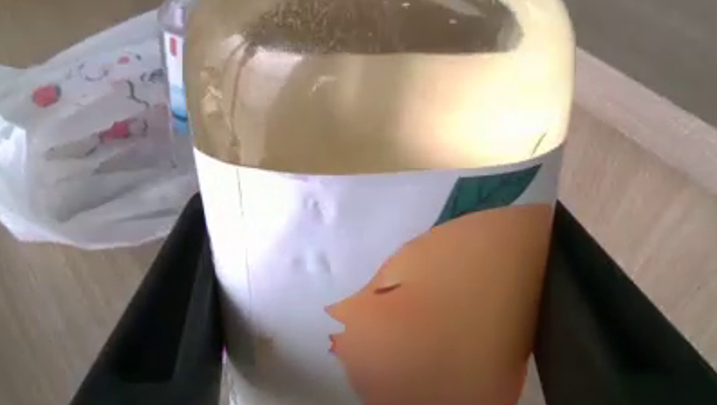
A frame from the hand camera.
- distance from camera to the bottle at x=380, y=216: 82 mm
- viewer distance to pixel x=221, y=136: 85 mm
- pixel x=472, y=398 camera depth: 101 mm
- pixel x=284, y=272 depth estimate: 87 mm
- distance from camera to pixel x=374, y=337: 90 mm
- 3D dist pixel x=472, y=398 to pixel x=587, y=69: 239 mm
